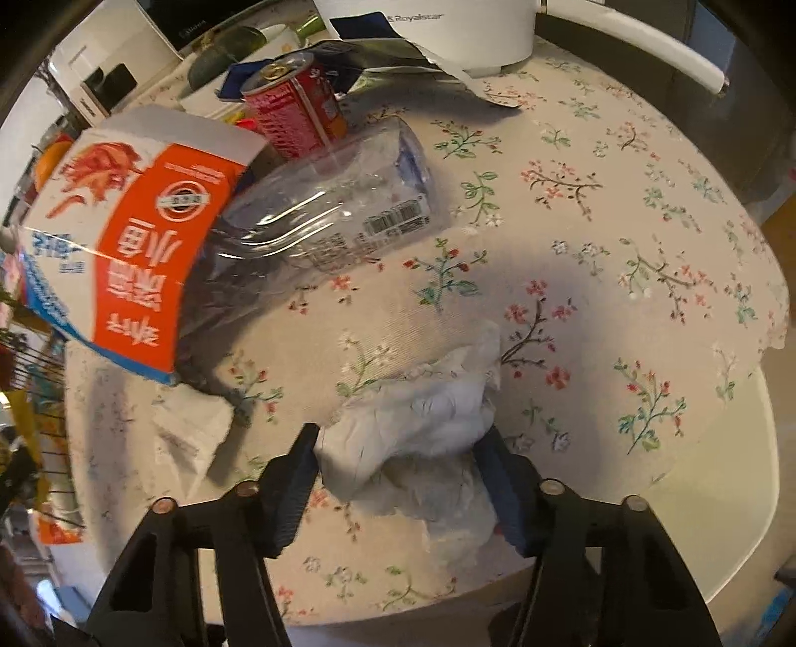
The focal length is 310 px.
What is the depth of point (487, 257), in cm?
14.8
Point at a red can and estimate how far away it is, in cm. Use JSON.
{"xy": [291, 99], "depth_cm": 11.7}
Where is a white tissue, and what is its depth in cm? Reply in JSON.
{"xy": [396, 448], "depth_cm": 9.5}
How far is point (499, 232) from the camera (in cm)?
15.0
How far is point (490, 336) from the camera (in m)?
0.13
